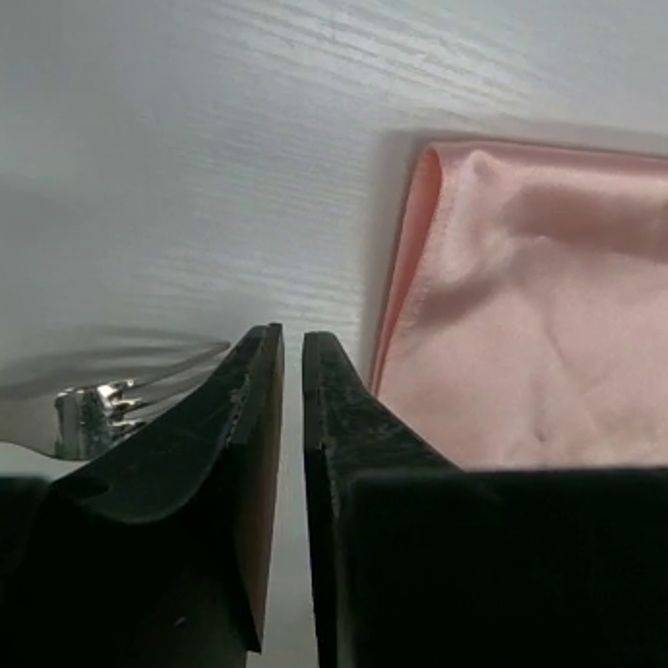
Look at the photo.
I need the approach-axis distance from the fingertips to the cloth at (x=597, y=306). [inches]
3.7 inches or so.
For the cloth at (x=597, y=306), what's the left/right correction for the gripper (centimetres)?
Looks like 11.7 centimetres to the right.
